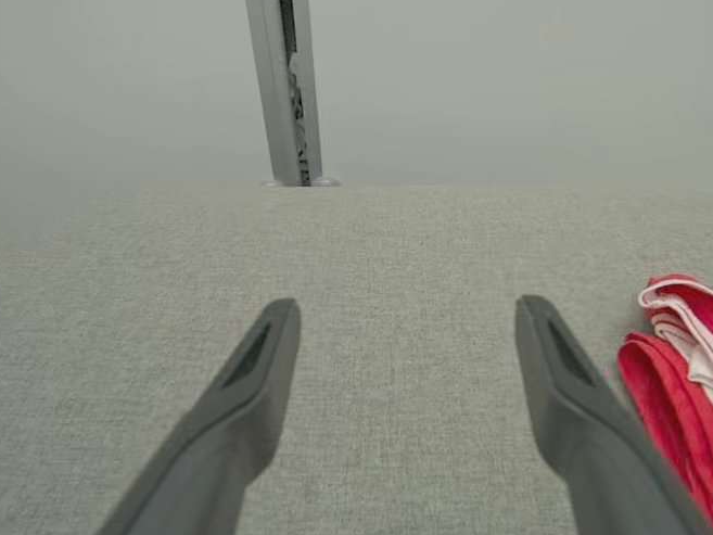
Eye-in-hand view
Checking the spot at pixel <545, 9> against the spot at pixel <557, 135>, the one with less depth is the spot at pixel <545, 9>.
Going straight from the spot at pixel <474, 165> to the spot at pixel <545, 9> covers 201 mm.
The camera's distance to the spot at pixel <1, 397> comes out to 239 mm.
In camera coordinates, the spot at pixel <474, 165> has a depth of 670 mm.
